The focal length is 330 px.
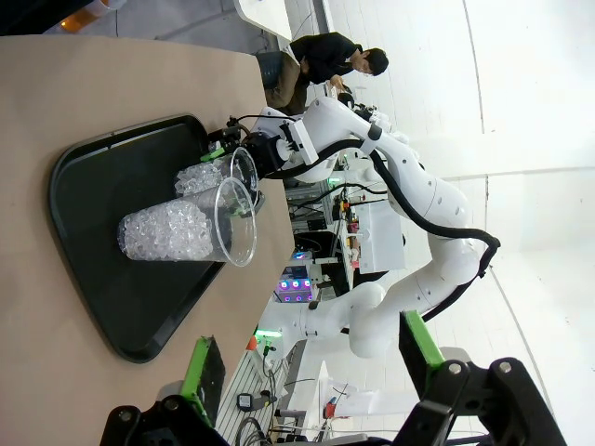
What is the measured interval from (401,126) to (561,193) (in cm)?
256.7

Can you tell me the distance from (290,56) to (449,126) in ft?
7.523

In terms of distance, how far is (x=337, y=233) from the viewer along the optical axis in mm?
2864

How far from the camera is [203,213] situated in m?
0.309

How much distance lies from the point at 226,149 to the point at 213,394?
0.444 meters

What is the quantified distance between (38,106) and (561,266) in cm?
533.8

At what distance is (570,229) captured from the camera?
3923mm

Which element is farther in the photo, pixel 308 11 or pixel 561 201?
pixel 561 201

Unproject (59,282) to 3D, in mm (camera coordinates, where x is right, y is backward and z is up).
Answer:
(-245, -269, -40)

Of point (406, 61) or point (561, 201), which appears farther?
point (561, 201)

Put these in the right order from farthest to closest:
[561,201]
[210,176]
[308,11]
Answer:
[561,201] → [308,11] → [210,176]

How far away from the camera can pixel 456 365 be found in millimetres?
97

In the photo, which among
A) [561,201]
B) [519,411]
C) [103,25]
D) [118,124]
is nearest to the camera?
[519,411]

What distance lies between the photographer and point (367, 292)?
97.1cm

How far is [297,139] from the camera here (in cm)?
55.9

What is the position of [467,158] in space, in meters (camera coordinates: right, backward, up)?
(2.088, -3.875, 1.069)

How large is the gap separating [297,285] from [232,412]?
236.1 cm

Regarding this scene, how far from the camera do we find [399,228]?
2663mm

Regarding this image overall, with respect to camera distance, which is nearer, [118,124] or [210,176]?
[118,124]

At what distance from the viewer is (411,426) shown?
0.245 feet

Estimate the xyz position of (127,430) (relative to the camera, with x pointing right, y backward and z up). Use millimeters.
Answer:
(-53, -80, -57)

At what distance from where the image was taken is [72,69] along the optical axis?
269 mm

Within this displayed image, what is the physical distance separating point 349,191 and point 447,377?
312.8cm
